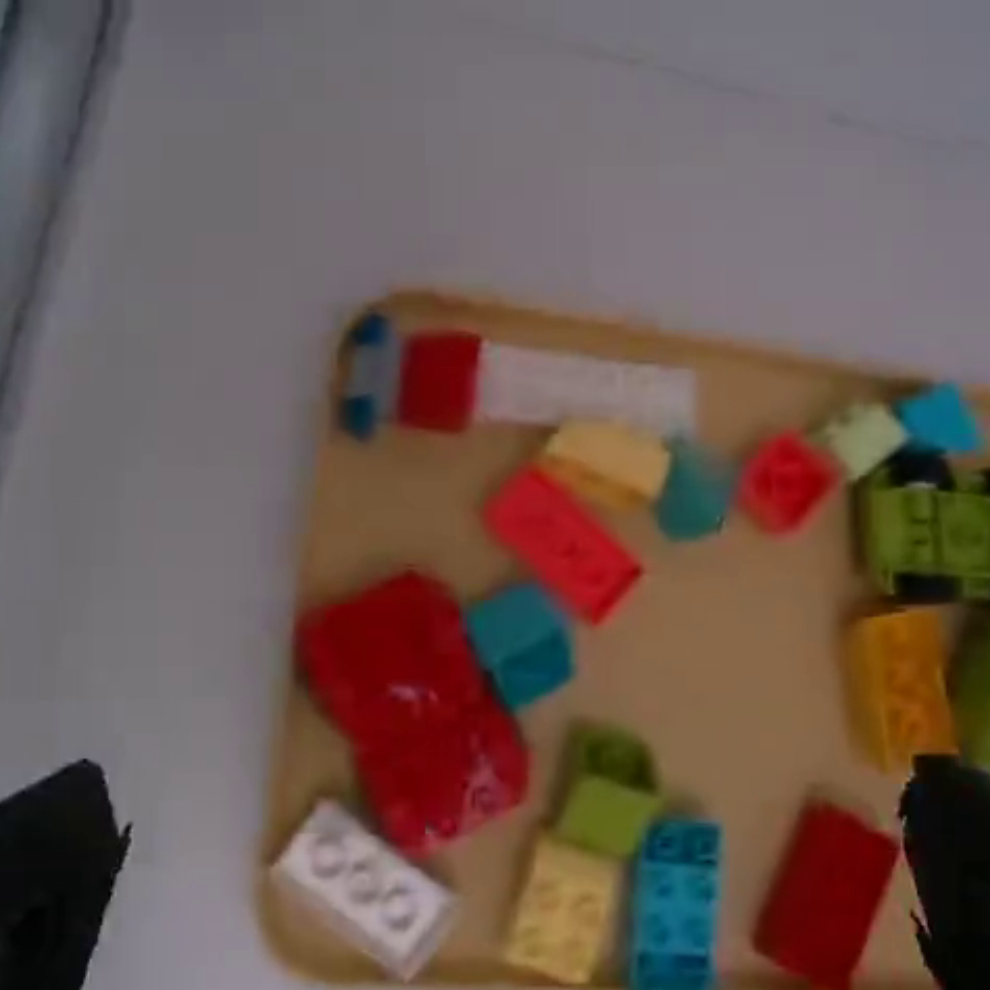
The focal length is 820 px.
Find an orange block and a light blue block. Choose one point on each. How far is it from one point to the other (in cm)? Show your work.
Orange block: at (903, 686), depth ≈ 33.6 cm
Light blue block: at (676, 905), depth ≈ 30.4 cm
Offset across the image ≈ 12.6 cm
Depth offset = 33.6 - 30.4 = 3.2 cm
Total distance = sqrt(offset across the image^2 + depth offset^2) = sqrt(12.6^2 + 3.2^2) = 13.0 cm
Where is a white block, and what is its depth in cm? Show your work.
Pixel: (361, 888)
Edges: (292, 837), (437, 950)
Size in pixels = sqrt((437 - 292)^2 + (950 - 837)^2) = 184 px
Physical size ≈ 6.7 cm
Depth = focal length * physical size / size in pixels = 820 * 6.7 / 184 = 29.9 cm
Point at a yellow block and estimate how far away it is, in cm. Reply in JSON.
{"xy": [563, 905], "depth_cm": 29.8}
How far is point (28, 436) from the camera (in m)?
0.31
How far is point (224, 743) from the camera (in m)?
0.30
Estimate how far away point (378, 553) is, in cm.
32.3
